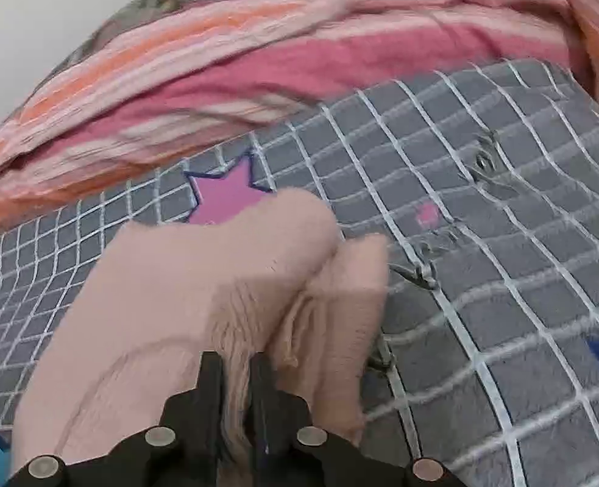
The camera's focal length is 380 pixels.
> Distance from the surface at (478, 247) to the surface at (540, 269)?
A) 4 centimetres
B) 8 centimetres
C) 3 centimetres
A
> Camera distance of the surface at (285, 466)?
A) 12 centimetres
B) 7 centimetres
B
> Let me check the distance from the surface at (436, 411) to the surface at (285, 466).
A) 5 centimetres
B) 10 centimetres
B
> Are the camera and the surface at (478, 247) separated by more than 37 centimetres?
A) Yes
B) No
B
